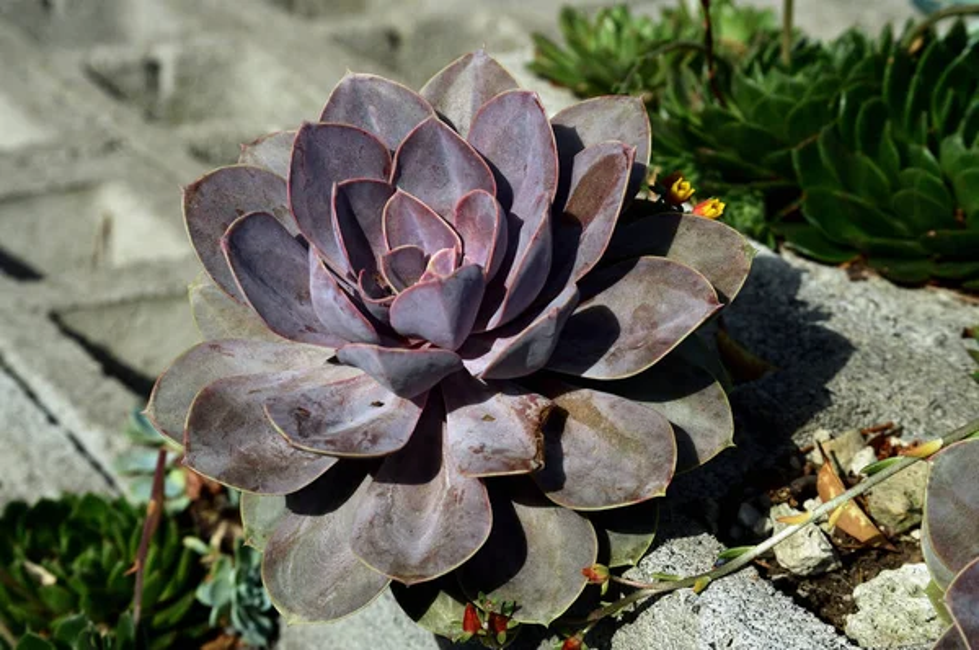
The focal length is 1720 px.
The estimated distance from the thin green stem at [149, 533] to the succulent leaf at [219, 368] is 14 centimetres.
The thin green stem at [149, 533] lies at roughly 63 centimetres from the camera.
Seen from the camera, the echeveria rosette at [447, 347] lies at a depth of 48 centimetres.
Looking through the camera, the succulent leaf at [219, 368] is about 51 centimetres away.
